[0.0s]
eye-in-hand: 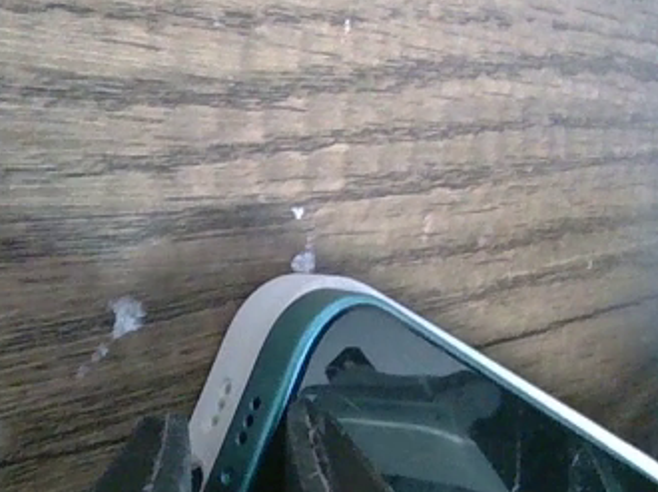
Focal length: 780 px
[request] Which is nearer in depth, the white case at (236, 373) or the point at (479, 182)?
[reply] the white case at (236, 373)
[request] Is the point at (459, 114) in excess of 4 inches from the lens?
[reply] yes
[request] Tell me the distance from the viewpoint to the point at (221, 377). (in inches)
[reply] 4.2 inches
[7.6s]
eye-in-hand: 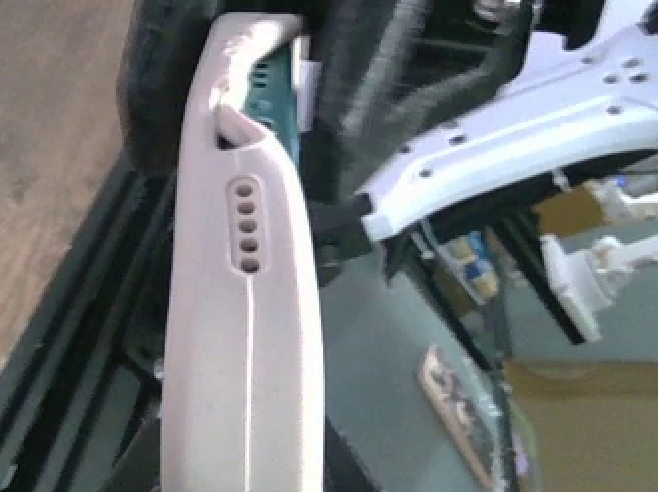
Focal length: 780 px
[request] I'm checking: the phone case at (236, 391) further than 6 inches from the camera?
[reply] no
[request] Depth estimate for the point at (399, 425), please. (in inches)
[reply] 29.8 inches
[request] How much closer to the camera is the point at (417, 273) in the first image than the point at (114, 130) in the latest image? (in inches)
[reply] 16.2 inches
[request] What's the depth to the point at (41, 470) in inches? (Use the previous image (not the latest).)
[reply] 3.7 inches
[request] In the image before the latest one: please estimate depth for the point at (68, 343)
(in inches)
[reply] 3.8 inches
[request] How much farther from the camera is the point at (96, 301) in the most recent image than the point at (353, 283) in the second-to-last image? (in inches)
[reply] 13.4 inches
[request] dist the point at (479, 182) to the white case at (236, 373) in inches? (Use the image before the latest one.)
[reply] 2.9 inches
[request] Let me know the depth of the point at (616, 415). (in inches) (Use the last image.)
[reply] 130.6 inches
